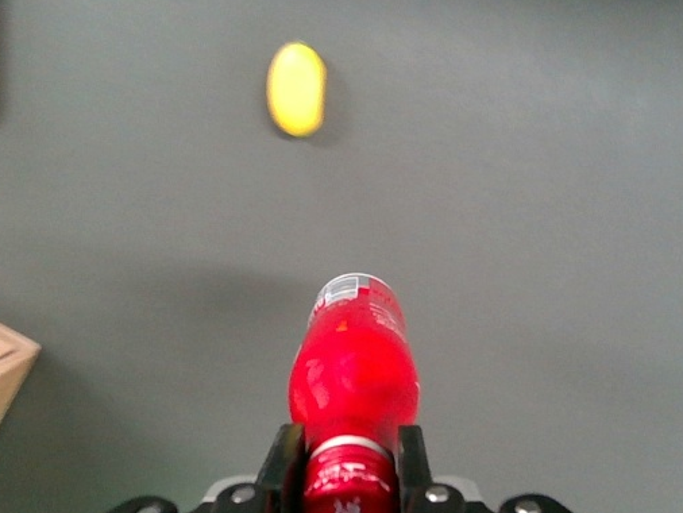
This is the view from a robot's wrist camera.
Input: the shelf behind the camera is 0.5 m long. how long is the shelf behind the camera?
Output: it's 0.5 m long.
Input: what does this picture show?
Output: it shows a gripper holding a red bottle above a grey surface, with a yellow oval object and part of a light brown item nearby.
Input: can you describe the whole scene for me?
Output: a black gripper at the bottom of the view is holding a red bottle by its cap end over a plain grey surface. further ahead there's a smooth yellow oval object lying on the surface. the corner of something light brown, maybe wooden, pokes in at the left edge.
Input: Let me know the depth of the bottle near <351, 378>. Answer in a sentence.
Output: It's 17.0 centimetres away.
